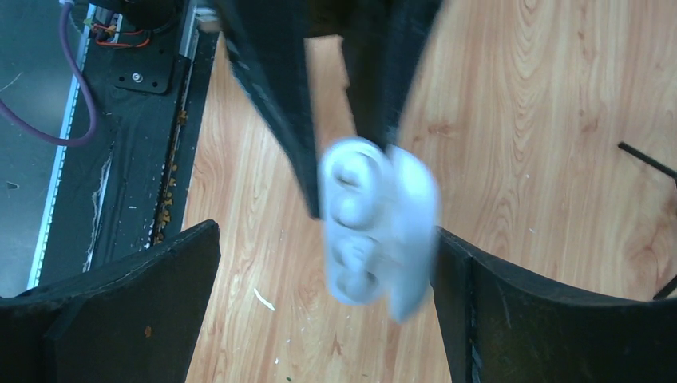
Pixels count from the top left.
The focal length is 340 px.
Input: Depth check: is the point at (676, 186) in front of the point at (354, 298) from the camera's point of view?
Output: no
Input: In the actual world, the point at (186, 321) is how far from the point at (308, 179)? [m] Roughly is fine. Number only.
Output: 0.06
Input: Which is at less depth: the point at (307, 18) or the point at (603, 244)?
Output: point at (307, 18)
